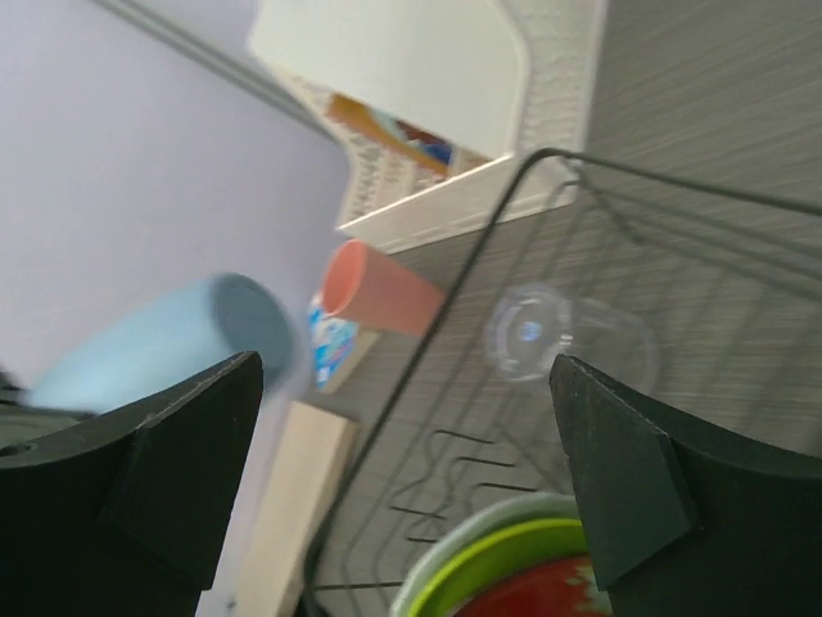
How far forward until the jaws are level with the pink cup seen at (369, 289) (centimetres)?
25.5 cm
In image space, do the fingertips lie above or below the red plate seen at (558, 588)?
Above
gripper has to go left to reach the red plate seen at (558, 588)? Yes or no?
No
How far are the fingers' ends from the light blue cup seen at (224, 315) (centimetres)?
8.8 cm
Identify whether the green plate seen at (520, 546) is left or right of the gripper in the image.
Right
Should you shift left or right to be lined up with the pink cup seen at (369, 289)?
Left
